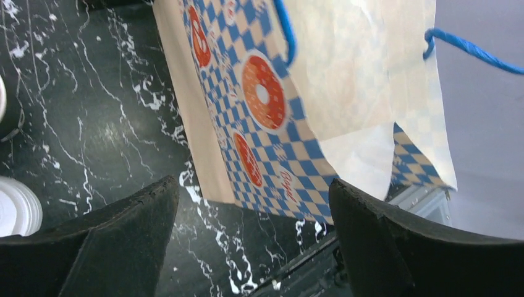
Question: What is the Euclidean distance from the gripper fingertips to the lidless white cup located at (20,206)? Use centimeters. Leave out the unit.
Answer: 27.2

